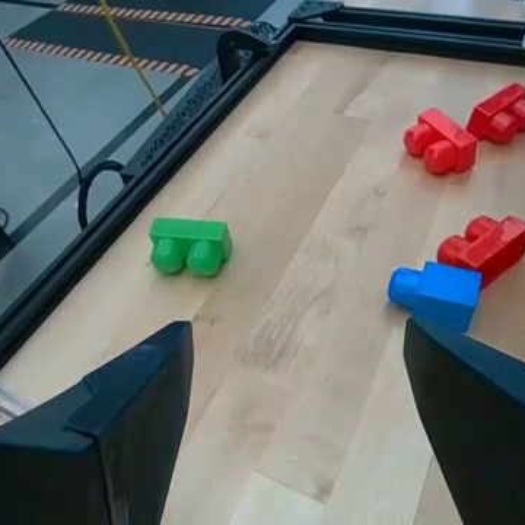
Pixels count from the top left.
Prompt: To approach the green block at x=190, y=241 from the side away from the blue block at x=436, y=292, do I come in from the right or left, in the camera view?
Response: Left

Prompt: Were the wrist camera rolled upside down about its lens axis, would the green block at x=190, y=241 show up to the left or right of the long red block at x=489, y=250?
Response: Right

